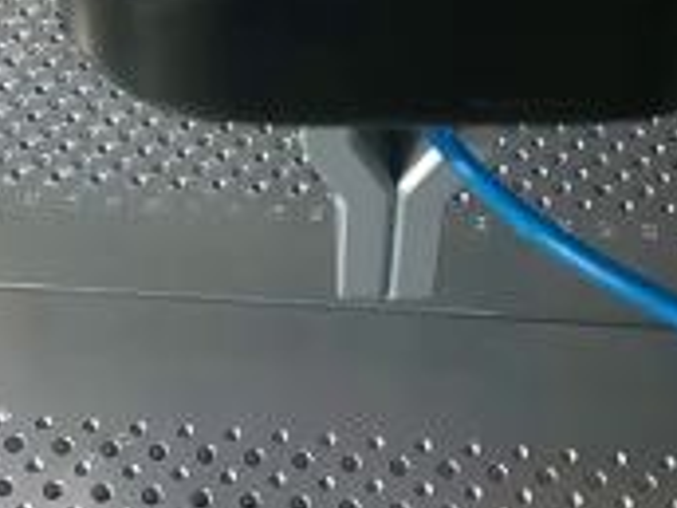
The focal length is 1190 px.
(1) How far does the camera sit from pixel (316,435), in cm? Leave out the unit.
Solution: 50.5
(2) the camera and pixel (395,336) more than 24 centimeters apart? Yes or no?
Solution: Yes.
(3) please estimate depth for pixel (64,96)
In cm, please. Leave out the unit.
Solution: 62.5
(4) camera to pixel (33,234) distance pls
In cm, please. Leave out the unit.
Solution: 56.5
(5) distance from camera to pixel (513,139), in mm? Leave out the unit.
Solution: 616
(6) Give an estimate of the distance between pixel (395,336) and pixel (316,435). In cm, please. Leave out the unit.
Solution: 6.2
